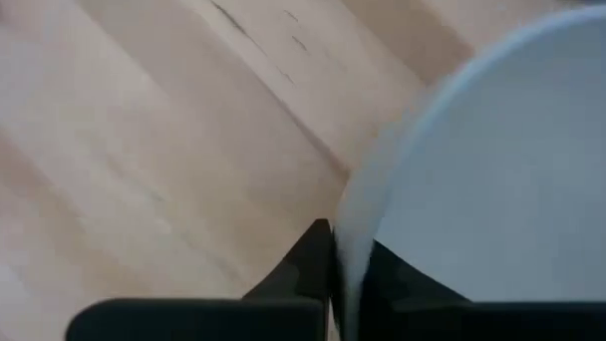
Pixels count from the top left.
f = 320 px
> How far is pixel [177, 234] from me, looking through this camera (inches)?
7.1
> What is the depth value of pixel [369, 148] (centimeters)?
17.0
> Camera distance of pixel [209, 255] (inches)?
7.0
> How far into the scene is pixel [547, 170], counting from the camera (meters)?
0.128
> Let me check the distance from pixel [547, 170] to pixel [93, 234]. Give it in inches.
9.0
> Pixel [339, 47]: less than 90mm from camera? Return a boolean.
False
